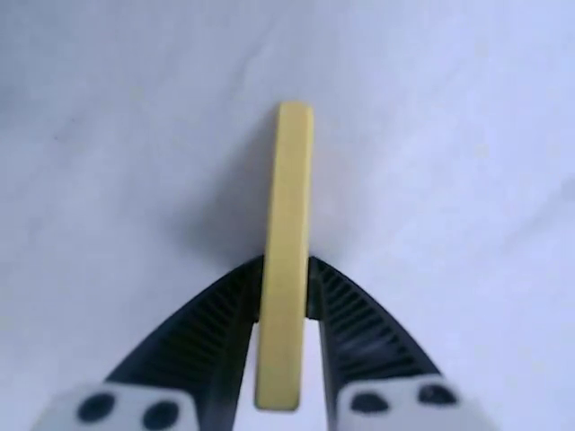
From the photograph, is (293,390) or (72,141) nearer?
(293,390)

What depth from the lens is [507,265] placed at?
0.145 metres

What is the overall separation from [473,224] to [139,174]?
11.1 cm

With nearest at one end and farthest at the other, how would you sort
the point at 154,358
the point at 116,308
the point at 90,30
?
the point at 154,358 → the point at 90,30 → the point at 116,308

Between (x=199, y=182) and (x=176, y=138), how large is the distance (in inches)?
0.62

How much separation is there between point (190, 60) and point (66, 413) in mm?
90

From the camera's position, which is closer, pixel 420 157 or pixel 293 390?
pixel 293 390

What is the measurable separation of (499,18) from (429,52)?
0.064ft

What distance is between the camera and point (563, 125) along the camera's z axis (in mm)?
123

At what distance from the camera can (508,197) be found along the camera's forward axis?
133 millimetres

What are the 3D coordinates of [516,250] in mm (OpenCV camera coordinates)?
(81, 14, 142)

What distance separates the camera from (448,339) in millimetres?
159

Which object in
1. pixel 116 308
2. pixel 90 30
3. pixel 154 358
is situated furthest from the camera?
pixel 116 308

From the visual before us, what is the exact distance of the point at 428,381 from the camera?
0.081m

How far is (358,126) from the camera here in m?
0.124

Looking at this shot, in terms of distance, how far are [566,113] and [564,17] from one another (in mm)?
27

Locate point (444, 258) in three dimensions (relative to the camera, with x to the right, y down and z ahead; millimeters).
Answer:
(57, 17, 143)

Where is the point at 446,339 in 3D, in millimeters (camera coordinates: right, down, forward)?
(64, 51, 159)

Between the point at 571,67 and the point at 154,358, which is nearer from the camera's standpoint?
the point at 154,358

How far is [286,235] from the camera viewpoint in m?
0.105

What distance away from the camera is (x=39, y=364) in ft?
0.541

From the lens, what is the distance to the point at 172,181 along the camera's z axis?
5.20 inches
